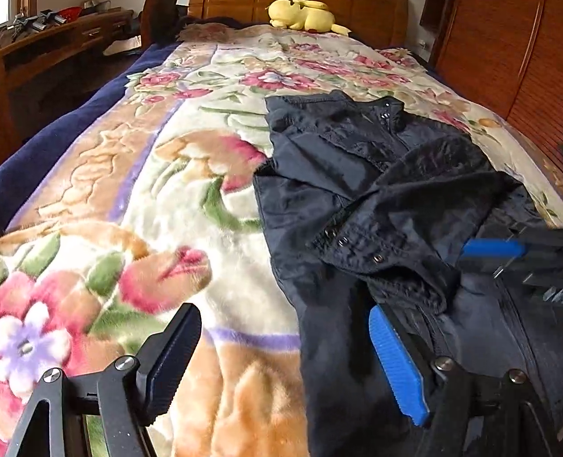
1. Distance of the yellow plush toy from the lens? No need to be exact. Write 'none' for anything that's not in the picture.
1180 millimetres
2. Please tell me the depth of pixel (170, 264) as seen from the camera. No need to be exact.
221 millimetres
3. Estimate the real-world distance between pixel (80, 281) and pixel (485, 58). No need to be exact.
1669 millimetres
